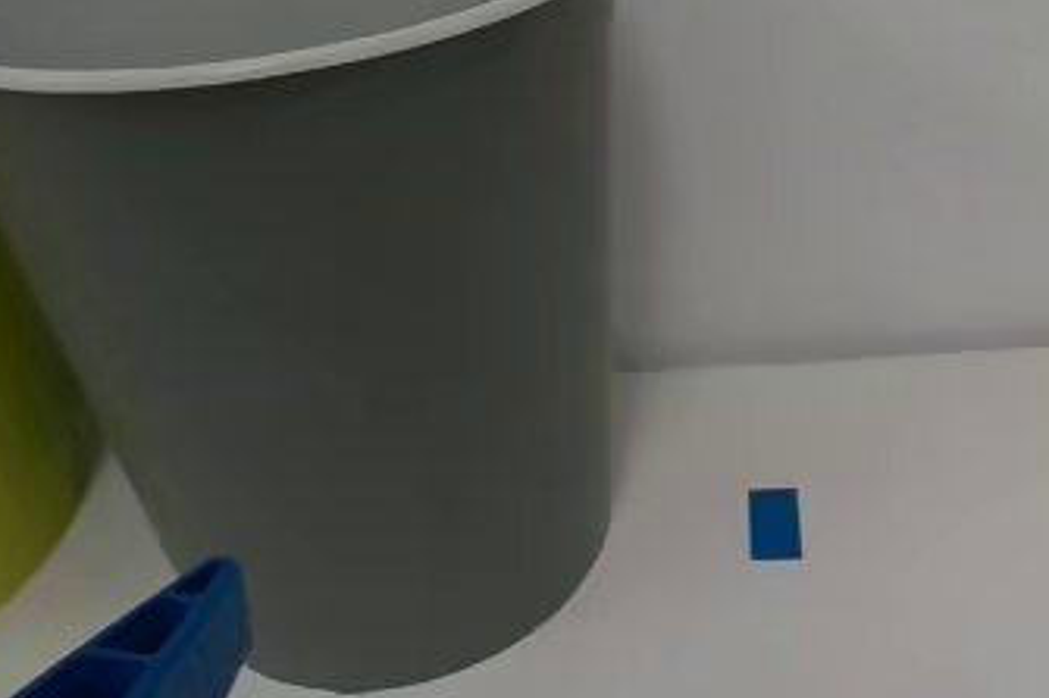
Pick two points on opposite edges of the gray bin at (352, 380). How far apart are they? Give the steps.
Real size ≈ 16.7 cm
Opposite edges: (29, 277), (609, 277)
Size in the image = 609 - 29 = 580 px
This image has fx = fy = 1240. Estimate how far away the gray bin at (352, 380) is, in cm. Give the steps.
Depth = focal length * real size / size in the image = 1240 * 16.7 / 580 = 35.7 cm
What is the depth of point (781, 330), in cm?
55.9
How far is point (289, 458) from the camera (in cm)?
34.6
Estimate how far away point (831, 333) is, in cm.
56.0
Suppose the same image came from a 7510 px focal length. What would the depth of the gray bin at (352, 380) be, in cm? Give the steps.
Depth = focal length * real size / size in the image = 7510 * 16.7 / 580 = 216.2 cm
